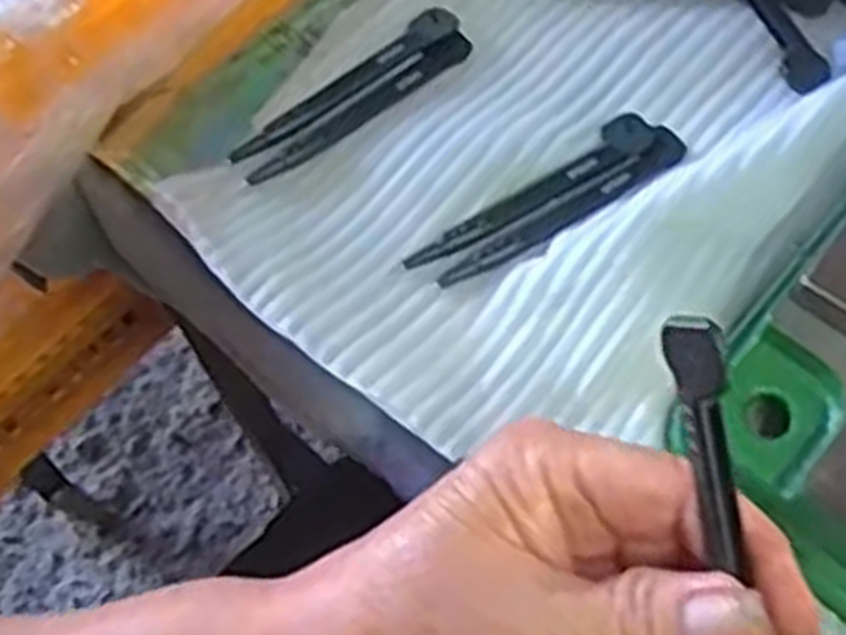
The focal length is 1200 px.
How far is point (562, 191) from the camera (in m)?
0.41
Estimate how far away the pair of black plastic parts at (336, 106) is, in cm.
43.5
